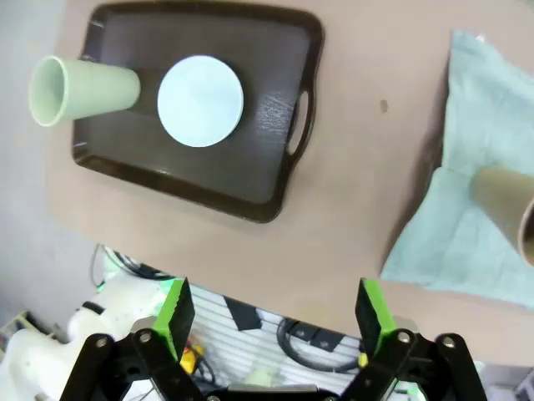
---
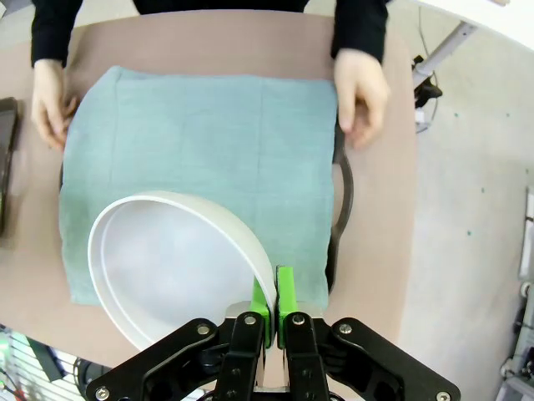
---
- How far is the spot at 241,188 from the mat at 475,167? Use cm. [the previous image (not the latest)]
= 33.1
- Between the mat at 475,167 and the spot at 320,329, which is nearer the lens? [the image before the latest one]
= mat at 475,167
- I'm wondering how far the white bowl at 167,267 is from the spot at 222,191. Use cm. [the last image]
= 24.1
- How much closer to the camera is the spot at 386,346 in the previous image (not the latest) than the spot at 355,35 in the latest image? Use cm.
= 24.8
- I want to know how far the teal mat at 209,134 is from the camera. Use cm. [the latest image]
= 40.3
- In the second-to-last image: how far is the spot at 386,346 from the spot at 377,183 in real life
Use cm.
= 32.5
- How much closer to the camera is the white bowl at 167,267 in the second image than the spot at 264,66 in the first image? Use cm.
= 20.7
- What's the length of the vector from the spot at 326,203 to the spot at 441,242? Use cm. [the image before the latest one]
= 17.5
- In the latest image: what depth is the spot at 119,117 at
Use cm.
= 39.9
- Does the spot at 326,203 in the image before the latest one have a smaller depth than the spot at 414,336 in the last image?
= yep
